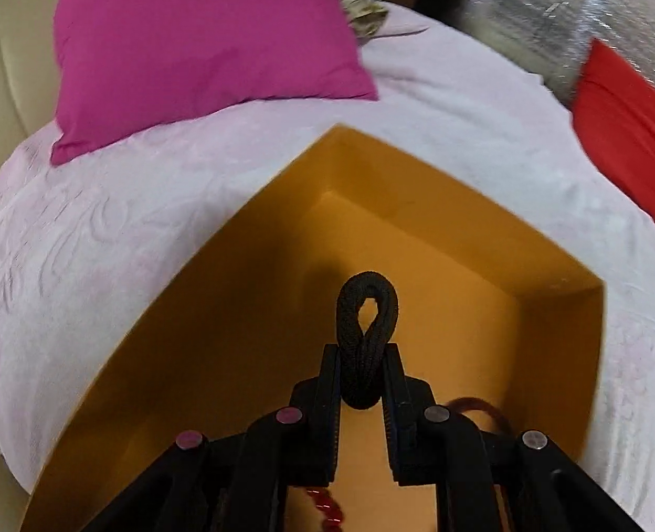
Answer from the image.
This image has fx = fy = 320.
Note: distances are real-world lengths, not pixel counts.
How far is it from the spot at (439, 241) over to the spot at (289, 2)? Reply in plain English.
I get 0.309 metres.

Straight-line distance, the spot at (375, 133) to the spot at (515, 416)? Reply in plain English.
About 0.287 metres.

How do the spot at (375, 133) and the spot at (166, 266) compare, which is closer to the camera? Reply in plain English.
The spot at (166, 266) is closest.

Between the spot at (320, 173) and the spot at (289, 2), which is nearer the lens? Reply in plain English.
The spot at (320, 173).

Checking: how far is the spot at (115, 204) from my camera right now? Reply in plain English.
It's roughly 0.214 metres from the lens.

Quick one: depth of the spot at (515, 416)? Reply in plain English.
Approximately 0.153 metres.

